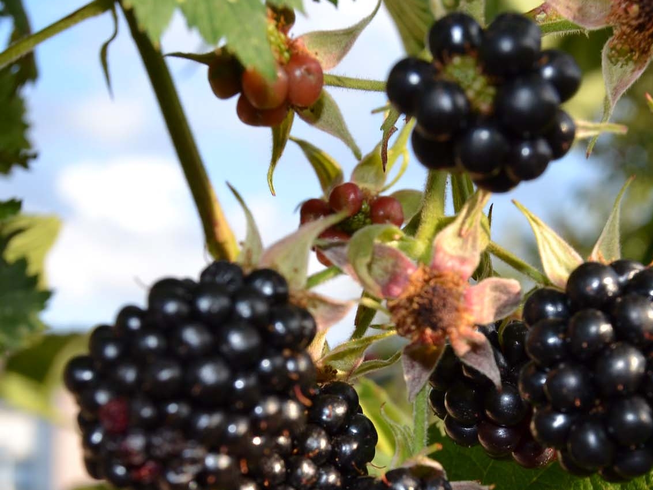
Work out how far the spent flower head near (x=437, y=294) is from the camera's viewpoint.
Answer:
approx. 153 mm
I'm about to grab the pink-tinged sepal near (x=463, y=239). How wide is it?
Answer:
approx. 5 mm
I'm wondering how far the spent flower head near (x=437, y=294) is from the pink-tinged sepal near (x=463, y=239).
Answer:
approx. 7 mm
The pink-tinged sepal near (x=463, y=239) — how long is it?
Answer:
approx. 10 mm
